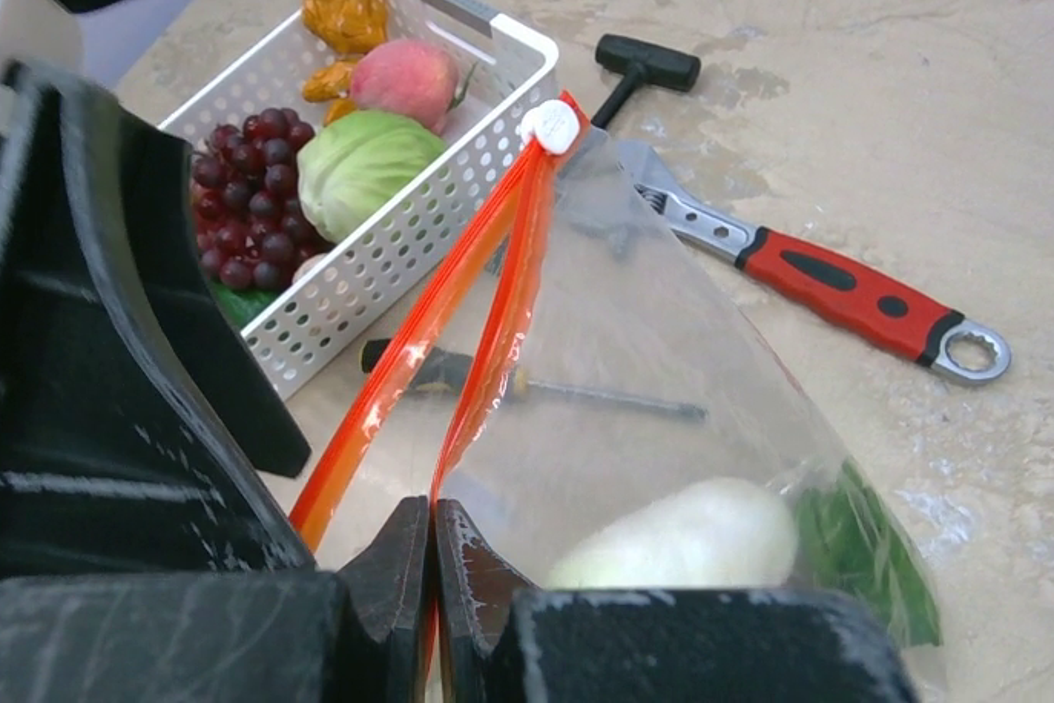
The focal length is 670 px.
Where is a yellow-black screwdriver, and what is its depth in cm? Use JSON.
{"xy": [442, 373], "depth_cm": 40.9}
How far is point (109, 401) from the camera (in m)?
0.13
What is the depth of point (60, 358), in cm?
12.9
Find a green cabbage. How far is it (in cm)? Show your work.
Position in the image: (375, 149)
Edge pixels: (303, 211), (408, 118)
Size in the image = sqrt((408 - 303)**2 + (211 - 118)**2) = 140 px
Physical size ~ 8.7 cm
Depth = focal length * physical size / size in the image = 670 * 8.7 / 140 = 41.6 cm
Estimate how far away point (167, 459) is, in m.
0.14
